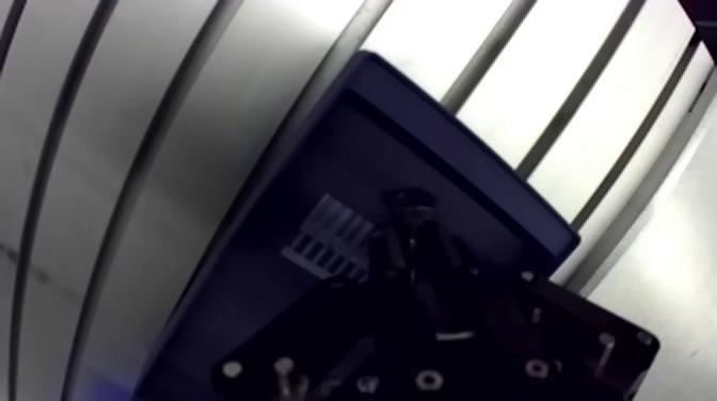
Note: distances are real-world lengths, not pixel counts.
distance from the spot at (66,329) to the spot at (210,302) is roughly 111 millimeters
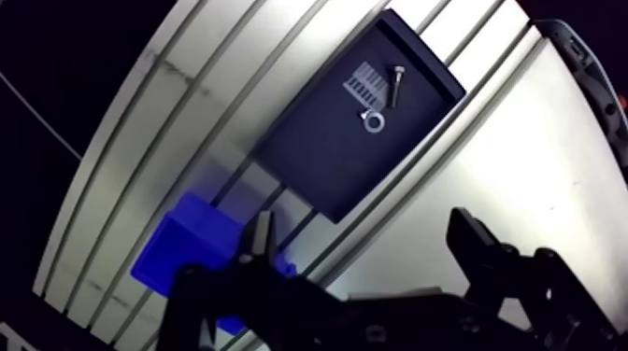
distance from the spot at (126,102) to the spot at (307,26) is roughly 221 millimeters
